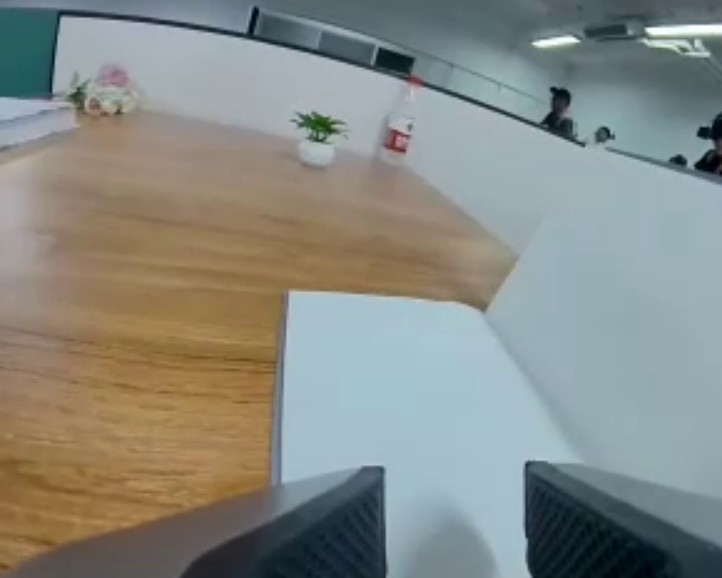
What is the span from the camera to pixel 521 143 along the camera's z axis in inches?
38.09

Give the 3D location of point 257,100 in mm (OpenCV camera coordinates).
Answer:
(-257, -439, 852)

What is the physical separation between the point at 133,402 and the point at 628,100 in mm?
5928

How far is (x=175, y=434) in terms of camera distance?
5.24 inches

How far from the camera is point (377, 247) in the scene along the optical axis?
35.6 centimetres

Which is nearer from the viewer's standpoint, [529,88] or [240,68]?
[240,68]

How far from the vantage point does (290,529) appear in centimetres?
6.6

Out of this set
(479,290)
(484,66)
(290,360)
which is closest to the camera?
(290,360)

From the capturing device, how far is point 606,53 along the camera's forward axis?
13.817 feet

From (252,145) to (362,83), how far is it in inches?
13.85

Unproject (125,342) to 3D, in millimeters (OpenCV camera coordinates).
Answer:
(-111, 25, 170)

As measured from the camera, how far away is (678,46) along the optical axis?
267.4 centimetres

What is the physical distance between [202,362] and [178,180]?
30.0 centimetres

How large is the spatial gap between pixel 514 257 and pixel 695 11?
4904mm

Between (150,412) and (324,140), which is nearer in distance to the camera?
(150,412)

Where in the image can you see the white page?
[397,404]

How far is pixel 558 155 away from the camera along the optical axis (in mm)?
999

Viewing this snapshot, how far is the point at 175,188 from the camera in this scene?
1.238 ft
